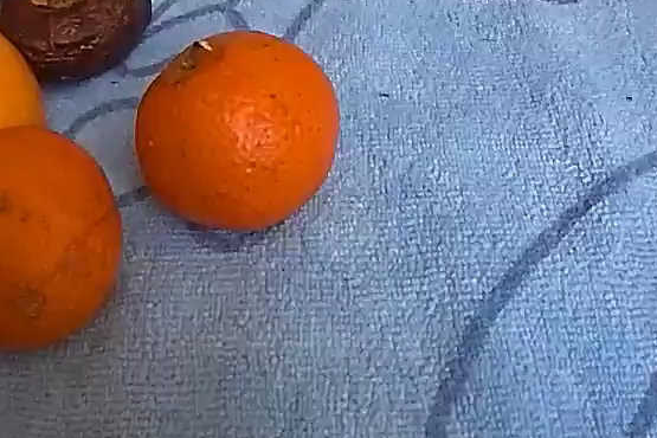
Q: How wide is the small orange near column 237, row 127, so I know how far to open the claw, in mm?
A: 37mm
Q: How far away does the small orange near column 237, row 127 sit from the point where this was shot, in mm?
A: 120mm
